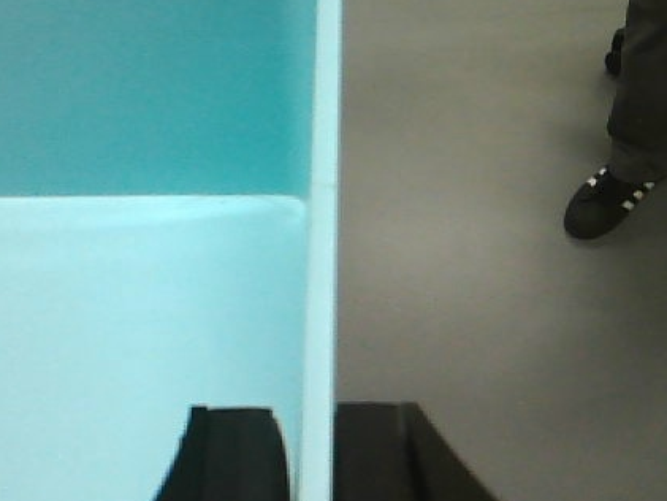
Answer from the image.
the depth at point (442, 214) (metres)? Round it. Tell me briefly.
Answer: I'd estimate 1.5 metres.
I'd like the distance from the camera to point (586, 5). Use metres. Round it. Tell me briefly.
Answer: Depth: 1.9 metres.
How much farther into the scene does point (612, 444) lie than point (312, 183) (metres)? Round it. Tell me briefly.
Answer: Around 1.1 metres, I think.
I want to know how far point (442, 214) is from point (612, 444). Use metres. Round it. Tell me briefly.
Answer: 0.5 metres
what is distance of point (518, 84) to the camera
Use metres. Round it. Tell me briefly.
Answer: Its depth is about 1.8 metres.
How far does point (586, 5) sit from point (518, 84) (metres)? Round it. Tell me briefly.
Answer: approx 0.3 metres
